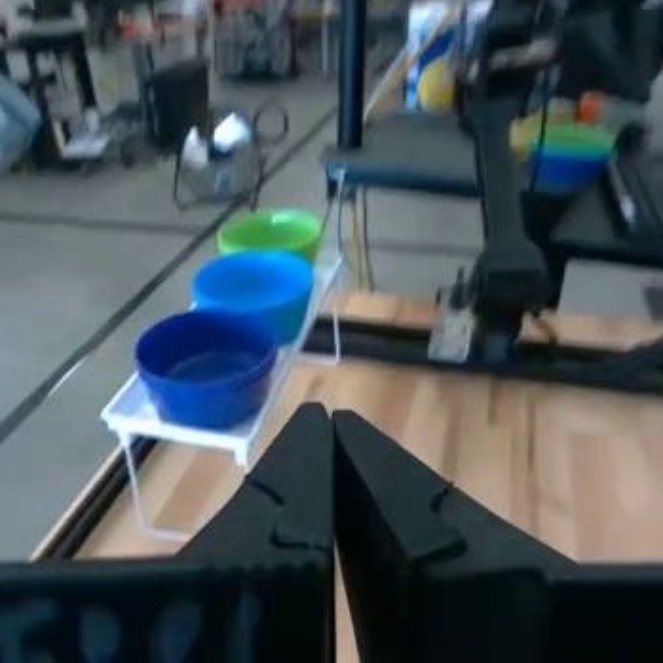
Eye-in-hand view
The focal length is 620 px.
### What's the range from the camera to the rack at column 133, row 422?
20.1 inches.

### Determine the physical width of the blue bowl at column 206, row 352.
About 4.4 inches across.

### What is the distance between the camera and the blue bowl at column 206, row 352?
It's 22.6 inches away.

